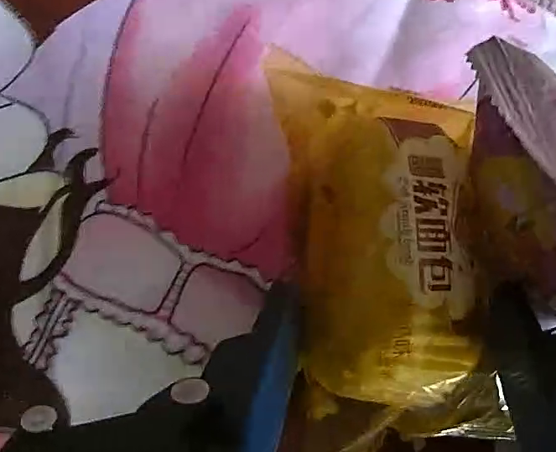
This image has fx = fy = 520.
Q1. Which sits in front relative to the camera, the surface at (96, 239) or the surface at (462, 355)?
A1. surface at (462, 355)

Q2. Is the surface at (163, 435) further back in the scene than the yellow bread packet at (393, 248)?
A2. No.

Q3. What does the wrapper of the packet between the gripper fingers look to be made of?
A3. It looks like thin, shiny plastic film.

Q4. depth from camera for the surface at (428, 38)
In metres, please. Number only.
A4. 0.195

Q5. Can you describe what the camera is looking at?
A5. A yellow snack packet with Chinese writing lies on a surface with a pink cartoon-style print. Dark gripper fingers reach in from the bottom, and part of another wrapped item shows at the right edge.

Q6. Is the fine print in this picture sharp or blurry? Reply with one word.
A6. Blurry

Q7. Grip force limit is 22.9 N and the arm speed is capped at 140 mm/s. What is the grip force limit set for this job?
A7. The grip force limit is 22.9 N.

